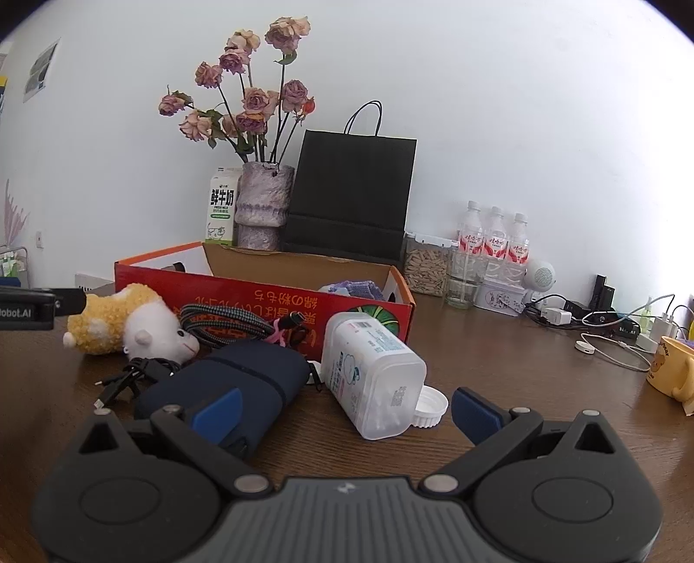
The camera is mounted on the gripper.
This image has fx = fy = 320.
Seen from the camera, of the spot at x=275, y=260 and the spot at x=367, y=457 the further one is the spot at x=275, y=260.
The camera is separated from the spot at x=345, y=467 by 7.2 inches.
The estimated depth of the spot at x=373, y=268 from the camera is 20.2 inches.
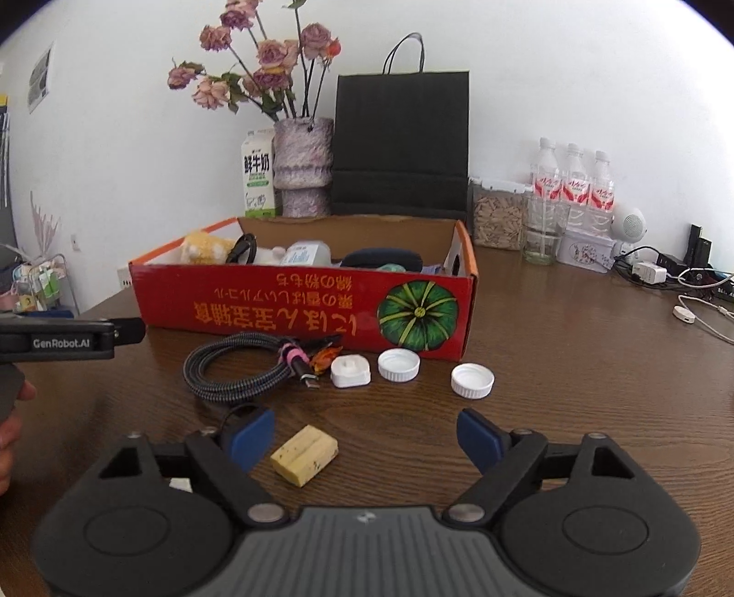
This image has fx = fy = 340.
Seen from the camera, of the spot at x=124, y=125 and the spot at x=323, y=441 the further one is the spot at x=124, y=125.
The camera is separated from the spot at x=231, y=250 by 14.2 inches.
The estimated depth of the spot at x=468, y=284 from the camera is 9.1 inches.
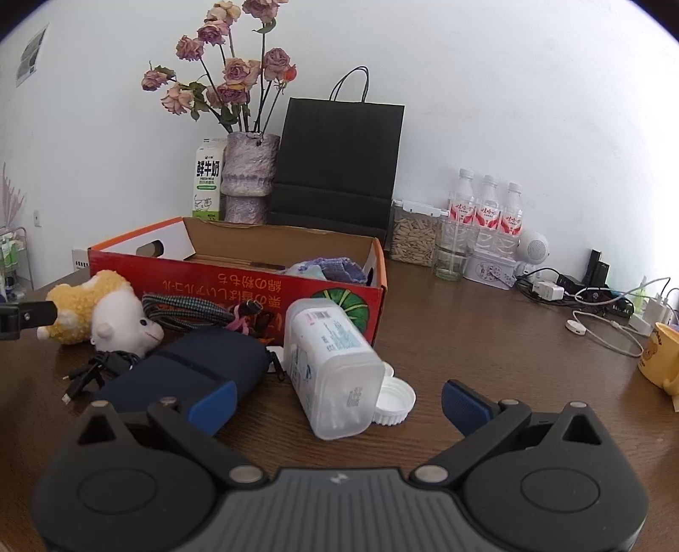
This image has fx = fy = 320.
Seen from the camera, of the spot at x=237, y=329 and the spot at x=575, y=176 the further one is the spot at x=575, y=176.
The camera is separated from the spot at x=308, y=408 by 7.7 inches.
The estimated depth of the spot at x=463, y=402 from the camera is 4.3 inches.
